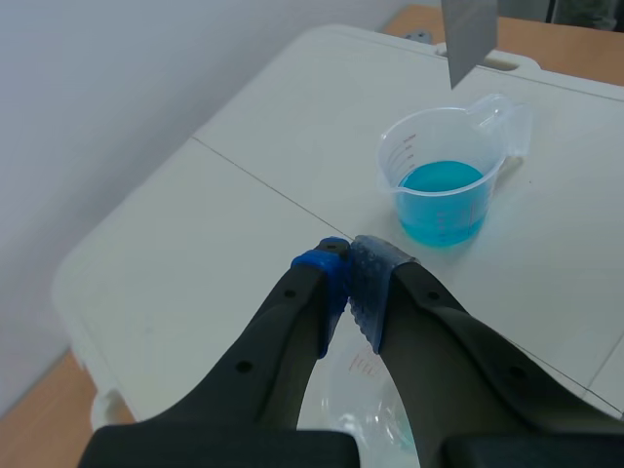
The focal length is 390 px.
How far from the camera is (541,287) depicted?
0.293 metres

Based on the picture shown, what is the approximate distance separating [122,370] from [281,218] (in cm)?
21.9

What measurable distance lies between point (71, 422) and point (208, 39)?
68.1 centimetres

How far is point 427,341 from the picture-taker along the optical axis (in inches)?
2.71

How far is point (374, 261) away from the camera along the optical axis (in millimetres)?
91

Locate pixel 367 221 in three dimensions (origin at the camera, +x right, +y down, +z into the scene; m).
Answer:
(0.051, -0.019, 0.375)

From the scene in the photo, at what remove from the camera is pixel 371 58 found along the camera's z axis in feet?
1.644

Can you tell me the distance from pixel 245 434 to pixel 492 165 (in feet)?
1.009

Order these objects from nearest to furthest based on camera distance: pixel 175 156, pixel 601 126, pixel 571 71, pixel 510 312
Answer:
pixel 510 312
pixel 601 126
pixel 175 156
pixel 571 71

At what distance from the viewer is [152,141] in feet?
2.118

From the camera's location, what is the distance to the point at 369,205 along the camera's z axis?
0.384 m

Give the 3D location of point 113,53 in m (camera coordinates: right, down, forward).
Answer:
(-0.290, -0.272, 0.546)

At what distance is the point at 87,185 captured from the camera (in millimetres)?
602

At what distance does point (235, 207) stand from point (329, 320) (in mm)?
368

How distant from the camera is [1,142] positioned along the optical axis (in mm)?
503

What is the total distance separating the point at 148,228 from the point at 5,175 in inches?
9.32

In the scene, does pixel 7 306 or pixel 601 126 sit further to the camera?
pixel 7 306

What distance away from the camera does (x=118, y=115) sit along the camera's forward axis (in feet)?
1.932

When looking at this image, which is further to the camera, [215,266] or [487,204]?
[215,266]

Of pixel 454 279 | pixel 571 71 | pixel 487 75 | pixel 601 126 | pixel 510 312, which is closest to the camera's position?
pixel 510 312

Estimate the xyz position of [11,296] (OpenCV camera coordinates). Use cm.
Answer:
(-47.7, 8.7, 59.6)

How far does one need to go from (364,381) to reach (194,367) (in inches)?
6.29

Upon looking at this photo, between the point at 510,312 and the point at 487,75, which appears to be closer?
the point at 510,312
